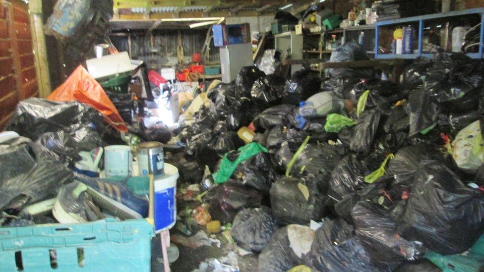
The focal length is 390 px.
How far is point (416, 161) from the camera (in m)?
2.484
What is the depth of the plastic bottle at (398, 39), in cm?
454.3
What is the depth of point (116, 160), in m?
1.942
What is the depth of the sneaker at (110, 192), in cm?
154.3
